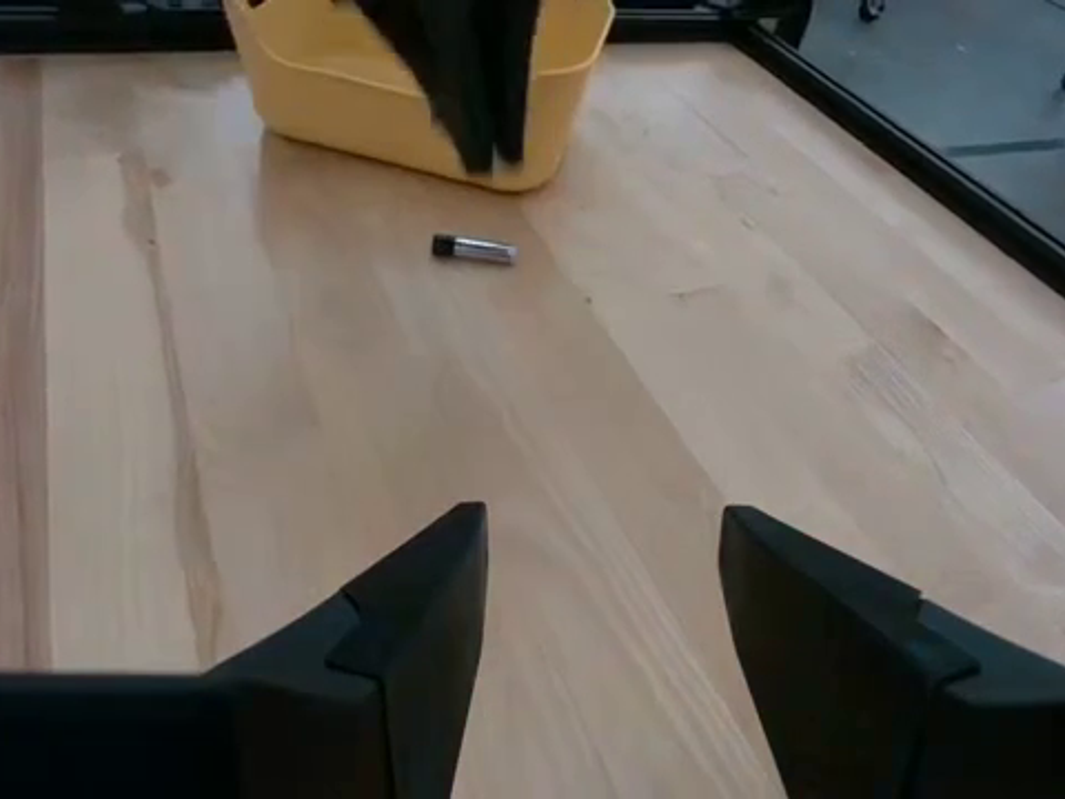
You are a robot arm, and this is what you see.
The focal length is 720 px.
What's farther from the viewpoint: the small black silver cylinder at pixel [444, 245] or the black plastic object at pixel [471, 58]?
The small black silver cylinder
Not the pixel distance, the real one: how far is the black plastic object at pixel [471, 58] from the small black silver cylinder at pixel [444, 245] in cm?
13.5 cm
